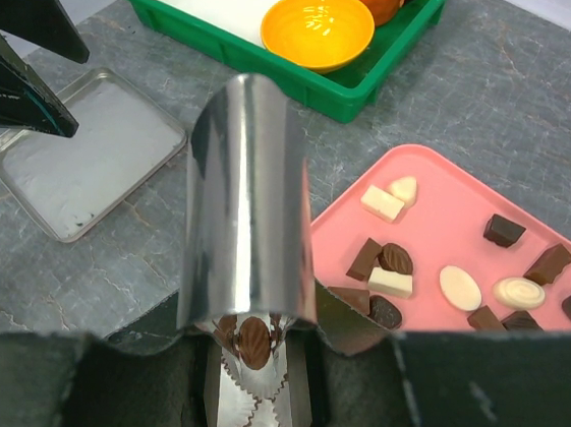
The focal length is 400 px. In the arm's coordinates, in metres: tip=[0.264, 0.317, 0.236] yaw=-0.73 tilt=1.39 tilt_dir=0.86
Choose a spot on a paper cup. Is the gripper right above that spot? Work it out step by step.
Paper cup: pixel (253, 408)
Where the gripper would land: (254, 260)
Offset right in the image ≈ -0.023 m
Offset up in the image ≈ -0.041 m
Image right, in the arm's axes = (cos(yaw), sin(yaw)) = (cos(-0.73), sin(-0.73)) = (0.745, -0.667)
Image up, in the arm's axes = (-sin(yaw), cos(yaw)) = (0.667, 0.745)
Move = offset right × image right + offset up × image up = -0.023 × (0.745, -0.667) + (-0.041) × (0.667, 0.745) = (-0.044, -0.015) m
New position = tip + move = (0.264, 0.317) + (-0.044, -0.015) = (0.220, 0.302) m
Length of the move = √((-0.044)² + (-0.015)²) = 0.046 m
Lined up (within 0.02 m)? 0.046 ≥ 0.02, so no
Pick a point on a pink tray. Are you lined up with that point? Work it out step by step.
Pink tray: pixel (435, 178)
Where the gripper would land: (254, 260)
Offset right in the image ≈ 0.156 m
Offset up in the image ≈ 0.161 m
Image right, in the arm's axes = (cos(yaw), sin(yaw)) = (cos(-0.73), sin(-0.73)) = (0.745, -0.667)
Image up, in the arm's axes = (-sin(yaw), cos(yaw)) = (0.667, 0.745)
Move = offset right × image right + offset up × image up = 0.156 × (0.745, -0.667) + 0.161 × (0.667, 0.745) = (0.224, 0.016) m
New position = tip + move = (0.264, 0.317) + (0.224, 0.016) = (0.488, 0.333) m
Length of the move = √(0.224² + 0.016²) = 0.225 m
Lined up (within 0.02 m)? 0.225 ≥ 0.02, so no
